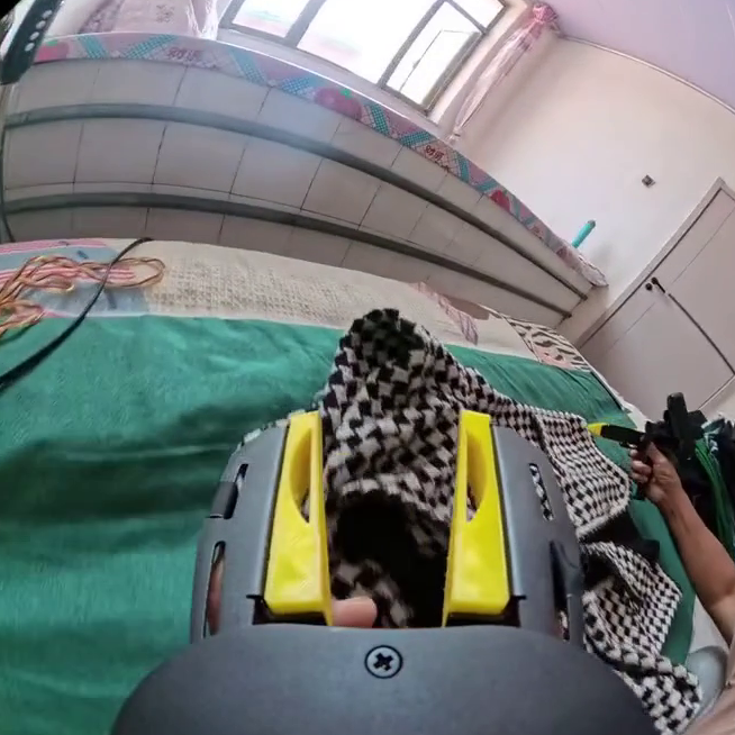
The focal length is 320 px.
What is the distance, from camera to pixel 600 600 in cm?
25.8

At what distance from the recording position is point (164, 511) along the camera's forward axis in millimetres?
188

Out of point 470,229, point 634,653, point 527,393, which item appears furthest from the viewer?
point 470,229

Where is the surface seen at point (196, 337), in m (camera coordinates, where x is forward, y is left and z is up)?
(0.297, 0.173, 0.035)

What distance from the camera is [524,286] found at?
169.8 centimetres

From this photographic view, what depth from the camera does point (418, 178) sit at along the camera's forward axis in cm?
97.8

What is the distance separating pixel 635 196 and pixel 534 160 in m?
0.966

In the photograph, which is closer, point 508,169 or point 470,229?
point 470,229

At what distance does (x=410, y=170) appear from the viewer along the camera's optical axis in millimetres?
946

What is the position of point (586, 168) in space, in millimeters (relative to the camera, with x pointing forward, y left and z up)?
(1977, -1725, 1742)

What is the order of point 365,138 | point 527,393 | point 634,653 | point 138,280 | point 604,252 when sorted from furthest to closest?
point 604,252 → point 365,138 → point 527,393 → point 138,280 → point 634,653

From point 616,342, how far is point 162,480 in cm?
269.5

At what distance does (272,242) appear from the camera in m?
0.969

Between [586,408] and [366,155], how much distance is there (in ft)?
3.113

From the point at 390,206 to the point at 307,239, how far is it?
30.2 centimetres

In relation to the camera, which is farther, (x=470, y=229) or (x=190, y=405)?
(x=470, y=229)

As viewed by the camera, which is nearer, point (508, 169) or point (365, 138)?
point (365, 138)

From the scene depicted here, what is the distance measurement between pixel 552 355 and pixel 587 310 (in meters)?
1.756

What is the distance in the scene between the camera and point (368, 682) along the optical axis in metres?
0.035

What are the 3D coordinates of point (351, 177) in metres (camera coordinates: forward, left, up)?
(0.902, 0.058, 0.592)

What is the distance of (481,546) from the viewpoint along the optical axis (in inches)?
2.55

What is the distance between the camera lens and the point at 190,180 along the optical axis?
722mm

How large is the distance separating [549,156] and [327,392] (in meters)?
3.163
